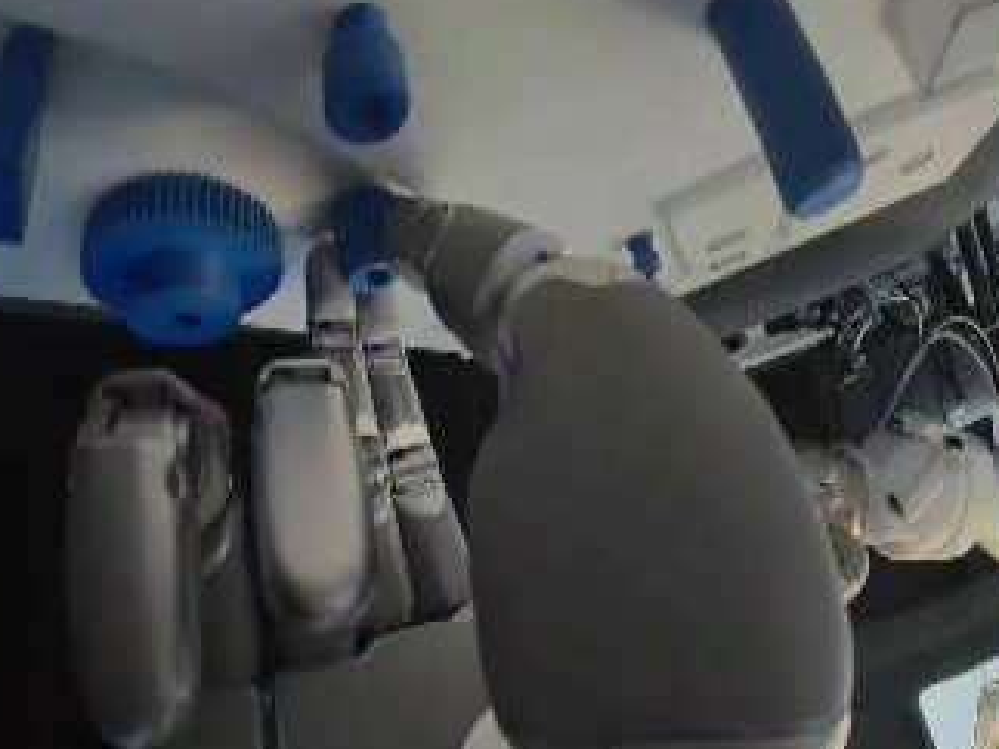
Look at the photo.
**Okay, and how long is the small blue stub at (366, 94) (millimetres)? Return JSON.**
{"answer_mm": 18}

